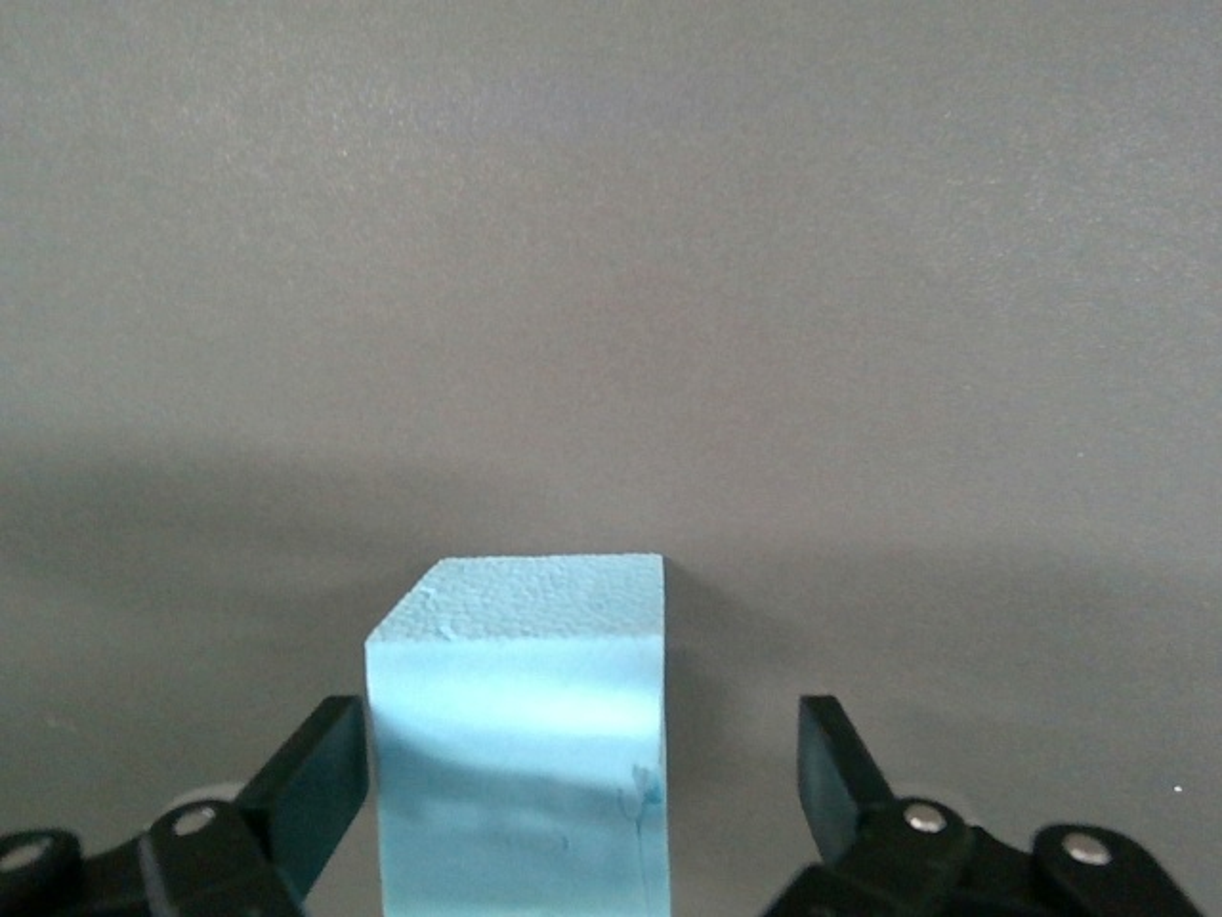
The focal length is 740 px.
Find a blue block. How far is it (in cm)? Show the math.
Position in the image: (516, 667)
Endpoints: (374, 740), (662, 735)
Span in pixels = sqrt((662 - 374)**2 + (740 - 735)**2) = 288 px
Real span ~ 5.4 cm
Depth = focal length * real span / span in pixels = 740 * 5.4 / 288 = 13.9 cm
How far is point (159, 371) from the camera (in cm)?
18.8
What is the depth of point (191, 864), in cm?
9.8
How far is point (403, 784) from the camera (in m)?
0.139
